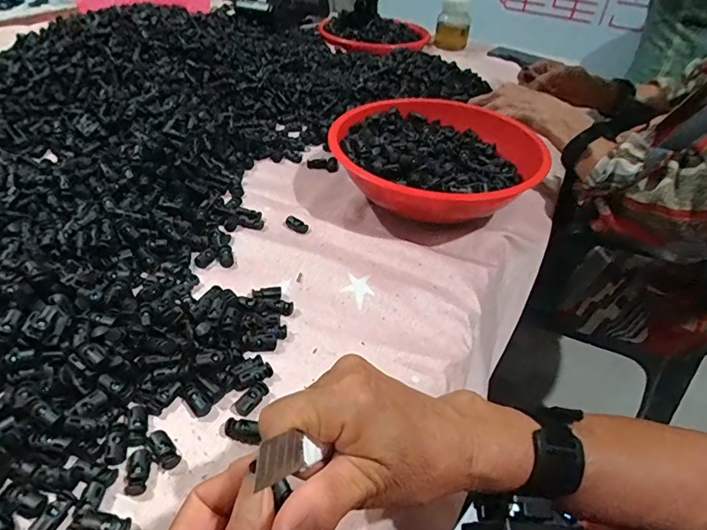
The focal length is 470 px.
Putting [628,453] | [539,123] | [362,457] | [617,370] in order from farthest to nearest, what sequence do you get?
[617,370] → [539,123] → [628,453] → [362,457]

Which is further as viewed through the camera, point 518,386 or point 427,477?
point 518,386

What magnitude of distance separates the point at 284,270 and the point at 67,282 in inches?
7.38

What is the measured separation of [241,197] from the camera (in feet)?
1.848

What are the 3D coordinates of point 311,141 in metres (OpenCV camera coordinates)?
(-0.060, -0.177, 0.673)

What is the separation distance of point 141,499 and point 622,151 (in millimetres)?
560

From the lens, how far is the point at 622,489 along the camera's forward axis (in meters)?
0.281

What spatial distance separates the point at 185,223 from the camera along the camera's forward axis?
0.489 meters

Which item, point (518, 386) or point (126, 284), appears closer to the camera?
point (126, 284)

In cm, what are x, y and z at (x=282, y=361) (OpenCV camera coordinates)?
(-5.9, 8.0, 39.1)

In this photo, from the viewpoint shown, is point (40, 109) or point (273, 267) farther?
point (40, 109)

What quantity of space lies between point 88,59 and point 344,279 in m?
0.523

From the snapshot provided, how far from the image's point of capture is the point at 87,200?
504mm

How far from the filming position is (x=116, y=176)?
519 mm

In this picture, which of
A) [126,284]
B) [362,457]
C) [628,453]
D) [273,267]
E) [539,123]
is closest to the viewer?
[362,457]

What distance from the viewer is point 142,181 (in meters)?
0.517

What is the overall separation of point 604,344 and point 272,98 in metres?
0.619

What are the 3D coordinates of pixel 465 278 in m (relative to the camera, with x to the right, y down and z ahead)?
(0.111, 0.014, 0.467)

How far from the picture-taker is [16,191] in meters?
0.501

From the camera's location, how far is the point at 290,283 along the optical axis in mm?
457

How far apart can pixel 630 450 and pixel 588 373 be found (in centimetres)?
87.1

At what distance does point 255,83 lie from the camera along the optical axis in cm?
74.3

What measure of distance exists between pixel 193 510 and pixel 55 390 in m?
0.180
